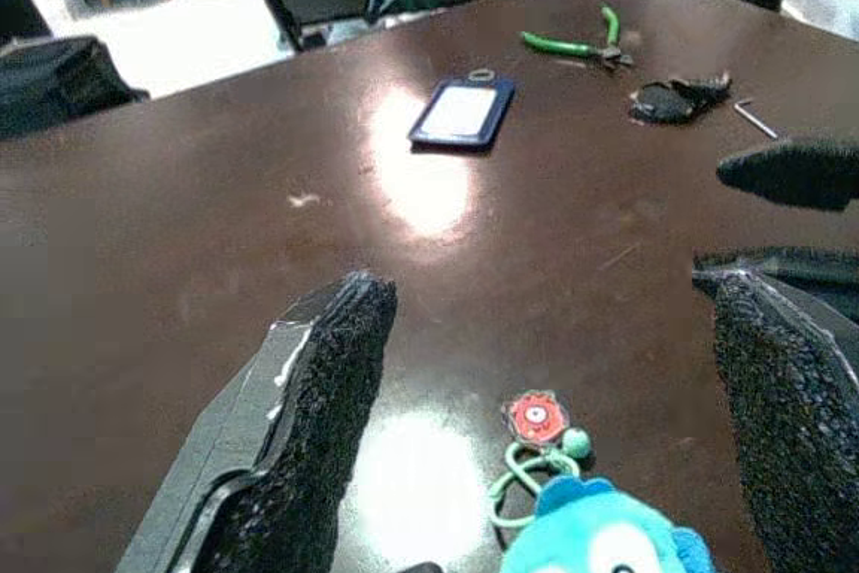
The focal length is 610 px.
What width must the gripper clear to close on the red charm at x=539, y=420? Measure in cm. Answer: around 2.6 cm
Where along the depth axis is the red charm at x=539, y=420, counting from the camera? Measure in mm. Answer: around 277 mm
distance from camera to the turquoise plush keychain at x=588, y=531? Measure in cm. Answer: around 21.1 cm
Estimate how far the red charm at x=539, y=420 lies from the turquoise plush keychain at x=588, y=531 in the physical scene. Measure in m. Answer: around 0.069 m
